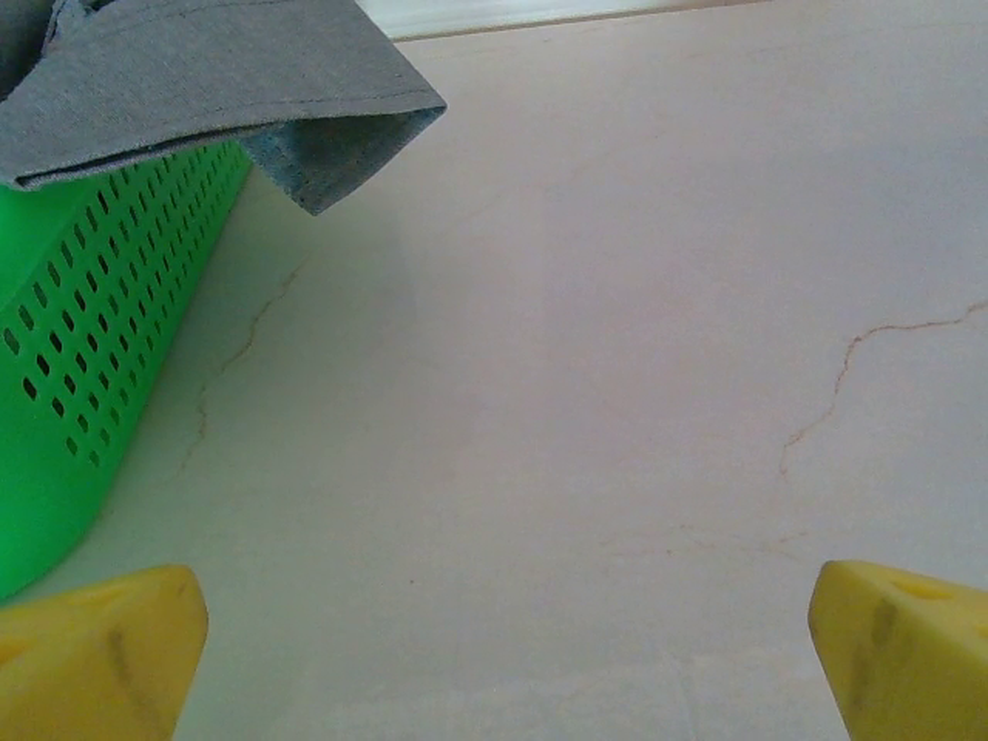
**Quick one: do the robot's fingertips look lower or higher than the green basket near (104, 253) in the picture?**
Lower.

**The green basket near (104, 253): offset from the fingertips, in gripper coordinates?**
Left: 112 mm / up: 28 mm / forward: 96 mm.

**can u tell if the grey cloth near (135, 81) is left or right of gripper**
Left.

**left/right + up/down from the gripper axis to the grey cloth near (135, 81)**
Left: 83 mm / up: 72 mm.

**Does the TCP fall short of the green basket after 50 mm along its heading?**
Yes.

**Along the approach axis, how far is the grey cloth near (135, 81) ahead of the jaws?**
Approx. 80 mm.

